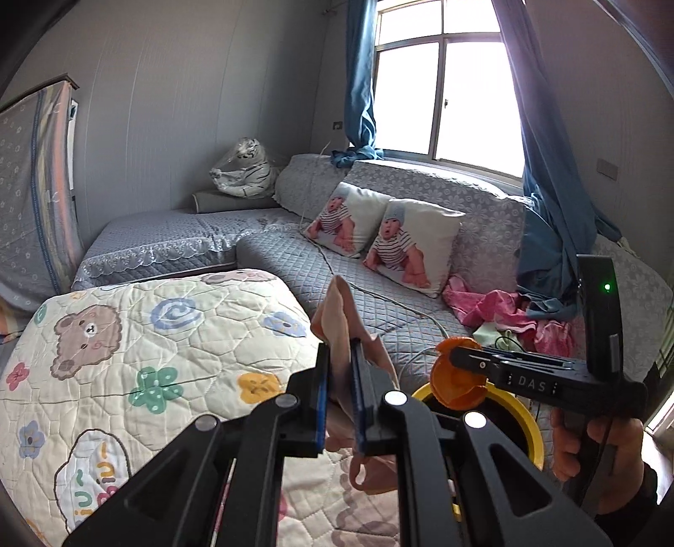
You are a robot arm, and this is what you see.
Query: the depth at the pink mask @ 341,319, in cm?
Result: 11
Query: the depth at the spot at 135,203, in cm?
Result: 157
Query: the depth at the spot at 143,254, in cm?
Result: 103
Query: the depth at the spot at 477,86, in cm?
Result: 113
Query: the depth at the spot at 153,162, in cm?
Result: 152
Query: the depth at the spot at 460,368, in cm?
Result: 20
